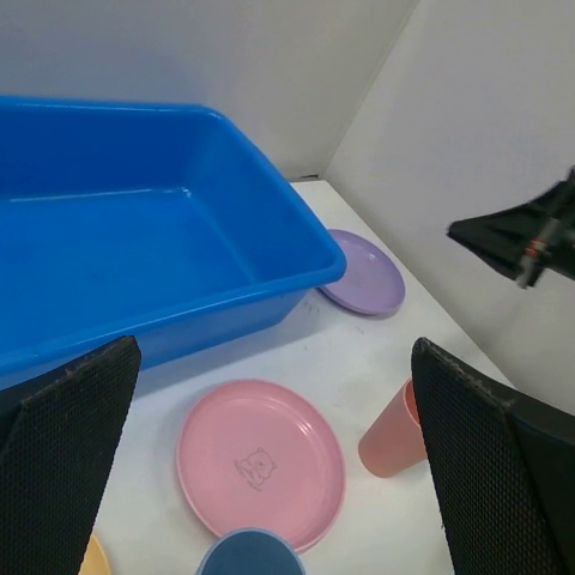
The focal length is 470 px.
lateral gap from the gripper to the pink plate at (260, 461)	Left by 3.0 centimeters.
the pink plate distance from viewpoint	53.5 centimeters.
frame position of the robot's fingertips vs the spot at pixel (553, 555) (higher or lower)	Higher.
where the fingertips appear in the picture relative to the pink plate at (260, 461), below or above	Above.
